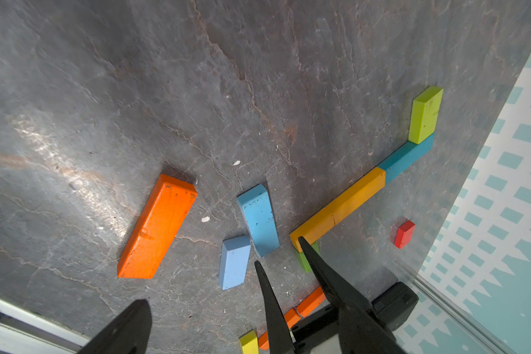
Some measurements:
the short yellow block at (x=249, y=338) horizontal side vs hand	right
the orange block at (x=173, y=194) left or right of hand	left
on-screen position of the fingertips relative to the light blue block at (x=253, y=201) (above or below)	below
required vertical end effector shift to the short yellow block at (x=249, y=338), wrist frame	down by 0.286 m
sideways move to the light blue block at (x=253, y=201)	right by 0.011 m
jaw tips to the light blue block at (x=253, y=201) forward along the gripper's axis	0.118 m
